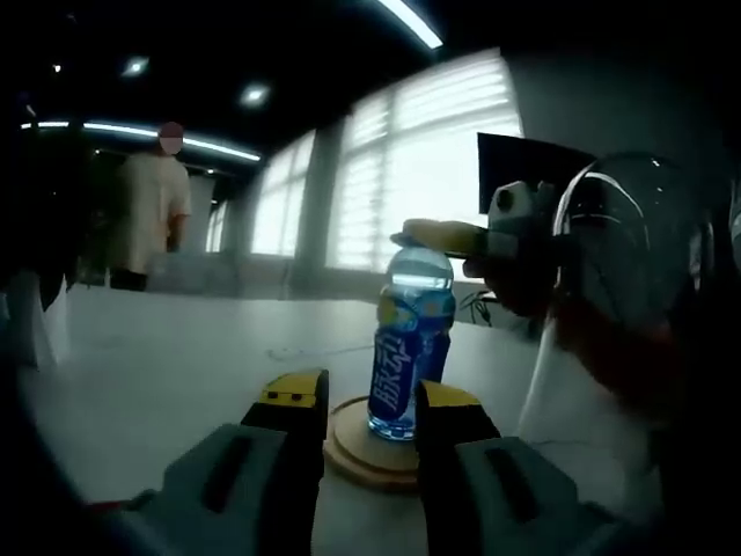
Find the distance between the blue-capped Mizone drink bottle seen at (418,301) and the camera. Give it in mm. ~192 millimetres
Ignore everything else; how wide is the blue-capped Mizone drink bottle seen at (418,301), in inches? ~2.5 inches
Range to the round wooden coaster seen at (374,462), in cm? ~16.3 centimetres
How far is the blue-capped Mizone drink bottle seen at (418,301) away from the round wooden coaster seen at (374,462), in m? ~0.149 metres
